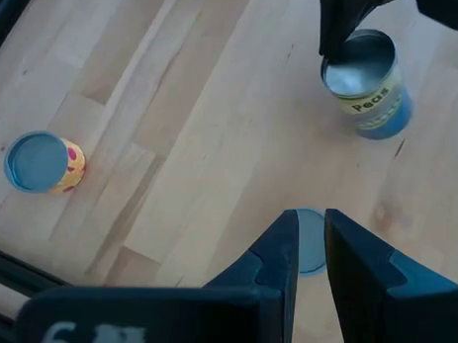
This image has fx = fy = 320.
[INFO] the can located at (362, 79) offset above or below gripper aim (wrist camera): Up by 33mm.
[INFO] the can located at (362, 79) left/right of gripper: Right.
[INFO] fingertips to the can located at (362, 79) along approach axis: 201mm.
